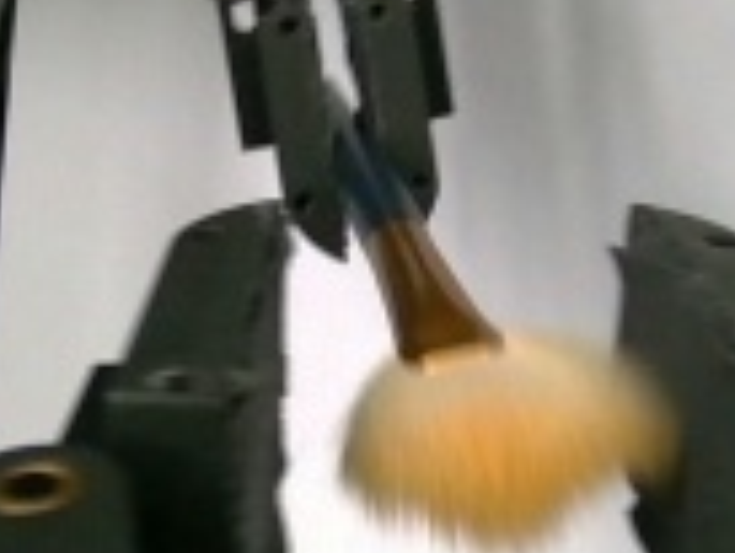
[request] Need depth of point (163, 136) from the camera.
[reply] 29.0 centimeters from the camera.
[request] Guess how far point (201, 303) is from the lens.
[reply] Around 8.4 centimeters.
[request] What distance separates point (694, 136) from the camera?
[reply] 27.9 centimeters, roughly.
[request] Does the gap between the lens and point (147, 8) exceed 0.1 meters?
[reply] Yes.
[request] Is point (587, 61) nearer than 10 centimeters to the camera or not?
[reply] No.
